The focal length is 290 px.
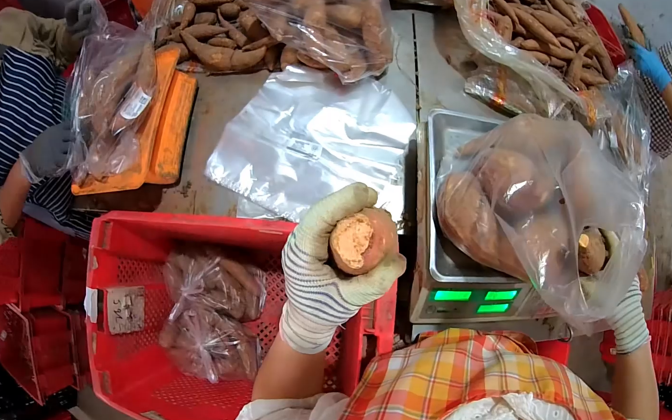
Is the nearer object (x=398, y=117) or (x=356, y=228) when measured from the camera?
(x=356, y=228)

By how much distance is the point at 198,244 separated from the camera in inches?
26.37

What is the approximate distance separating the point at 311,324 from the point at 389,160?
13.37 inches

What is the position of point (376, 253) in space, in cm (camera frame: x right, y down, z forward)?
(2.7, 2.9, 19.4)

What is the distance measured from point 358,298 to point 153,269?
0.69m

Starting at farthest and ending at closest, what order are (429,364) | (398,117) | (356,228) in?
(398,117) → (429,364) → (356,228)

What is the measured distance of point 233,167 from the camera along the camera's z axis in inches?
19.29

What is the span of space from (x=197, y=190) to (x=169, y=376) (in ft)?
1.60

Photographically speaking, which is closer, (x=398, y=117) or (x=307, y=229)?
(x=307, y=229)

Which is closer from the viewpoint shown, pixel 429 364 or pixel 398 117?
pixel 429 364

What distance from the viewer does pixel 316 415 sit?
0.697ft

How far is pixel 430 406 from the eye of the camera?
0.635 feet

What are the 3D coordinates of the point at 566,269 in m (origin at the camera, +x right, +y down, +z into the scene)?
(0.198, 0.047, 0.191)

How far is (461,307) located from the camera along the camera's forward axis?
40.6 centimetres

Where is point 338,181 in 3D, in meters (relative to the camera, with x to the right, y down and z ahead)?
(0.004, -0.046, 0.469)

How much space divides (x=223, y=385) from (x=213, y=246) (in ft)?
1.20

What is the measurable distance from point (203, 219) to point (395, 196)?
1.068 ft

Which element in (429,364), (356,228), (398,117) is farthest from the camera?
(398,117)

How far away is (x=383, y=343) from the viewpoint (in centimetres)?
40.9

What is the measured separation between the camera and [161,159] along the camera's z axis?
44.5cm

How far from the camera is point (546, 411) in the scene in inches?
6.13

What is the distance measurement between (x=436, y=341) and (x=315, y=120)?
40.8 cm

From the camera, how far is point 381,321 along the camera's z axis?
0.42 meters
